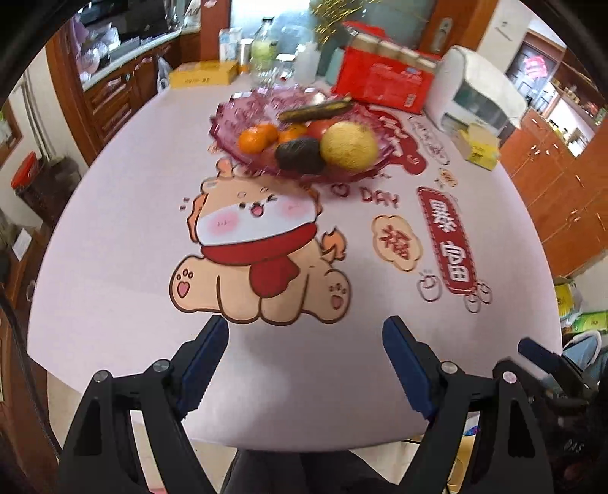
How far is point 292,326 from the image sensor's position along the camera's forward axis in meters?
0.239

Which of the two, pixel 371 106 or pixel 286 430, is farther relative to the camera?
pixel 371 106

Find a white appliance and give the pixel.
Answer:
(474, 89)

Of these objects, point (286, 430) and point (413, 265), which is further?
point (413, 265)

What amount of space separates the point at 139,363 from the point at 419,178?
1.726 feet

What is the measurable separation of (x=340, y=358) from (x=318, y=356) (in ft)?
0.081

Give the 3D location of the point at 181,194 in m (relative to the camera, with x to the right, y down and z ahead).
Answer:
(-0.172, -0.090, 0.291)

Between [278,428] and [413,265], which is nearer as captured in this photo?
[278,428]

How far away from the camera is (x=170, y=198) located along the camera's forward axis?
28.6cm

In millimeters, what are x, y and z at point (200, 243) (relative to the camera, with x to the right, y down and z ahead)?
(-124, -18, 263)

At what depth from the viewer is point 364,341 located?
24.3 centimetres

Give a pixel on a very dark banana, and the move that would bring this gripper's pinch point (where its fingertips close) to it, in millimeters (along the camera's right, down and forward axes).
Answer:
[315,110], offset (20, -262, 179)

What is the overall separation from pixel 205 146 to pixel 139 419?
0.410m

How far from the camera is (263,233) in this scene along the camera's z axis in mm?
283

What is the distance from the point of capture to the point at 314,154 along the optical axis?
0.273 m

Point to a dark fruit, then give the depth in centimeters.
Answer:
(300, 153), 26.4 centimeters

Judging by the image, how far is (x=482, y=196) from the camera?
43.0 cm

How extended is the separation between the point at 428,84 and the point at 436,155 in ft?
0.817

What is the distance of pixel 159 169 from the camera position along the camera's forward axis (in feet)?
1.008

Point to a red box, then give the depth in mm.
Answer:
[384, 81], 452 mm

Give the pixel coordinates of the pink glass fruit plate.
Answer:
(227, 125)

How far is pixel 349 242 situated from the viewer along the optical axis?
298mm

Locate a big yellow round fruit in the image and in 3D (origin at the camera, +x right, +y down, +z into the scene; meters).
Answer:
(349, 146), at (0.051, -0.122, 0.232)
